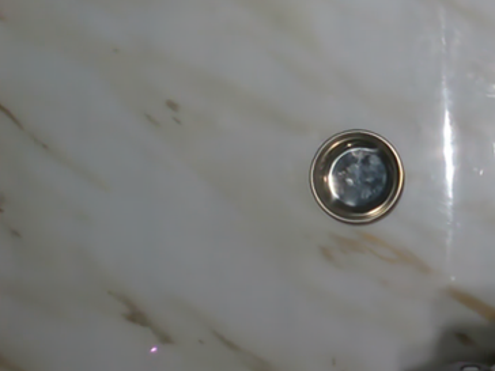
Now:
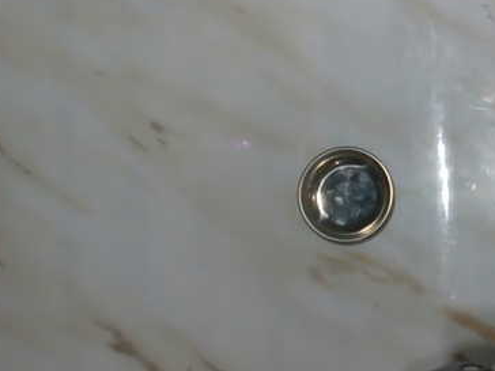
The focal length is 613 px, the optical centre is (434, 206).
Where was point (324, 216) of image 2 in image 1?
[335, 197]
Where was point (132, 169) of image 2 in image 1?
[147, 146]
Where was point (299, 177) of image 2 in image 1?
[312, 158]
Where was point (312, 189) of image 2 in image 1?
[323, 170]
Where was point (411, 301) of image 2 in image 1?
[417, 281]
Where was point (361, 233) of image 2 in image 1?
[370, 214]
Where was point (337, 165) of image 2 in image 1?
[349, 147]
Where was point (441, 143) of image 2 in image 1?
[449, 128]
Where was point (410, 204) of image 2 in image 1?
[418, 187]
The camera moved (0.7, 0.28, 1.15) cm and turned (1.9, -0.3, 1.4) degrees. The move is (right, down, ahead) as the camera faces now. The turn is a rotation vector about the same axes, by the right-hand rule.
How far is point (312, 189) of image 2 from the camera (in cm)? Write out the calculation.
Match in image 1: (323, 170)
Lens distortion: small
With the camera's turn undone = (323, 170) rotated by (-1.9, 0.3, -1.4) degrees = (326, 193)
Disparity in x = 326 - 312 = 14 px
Pixels from centre = 326 - 434 = -108 px
Depth = (focal length * move right - pixels from centre * move ahead) / disparity = (613 * 0.7 - (-108) * 1.15) / 14 = (429.1 - (-124.2)) / 14 = 553.3 / 14 = 39.5 cm
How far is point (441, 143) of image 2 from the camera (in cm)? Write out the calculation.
Match in image 1: (449, 128)
Lens distortion: small
With the camera's turn undone = (449, 128) rotated by (-1.9, 0.3, -1.4) degrees = (450, 148)
Disparity in x = 450 - 441 = 9 px, too small to triangulate
Estimated depth ~ 39.8 cm
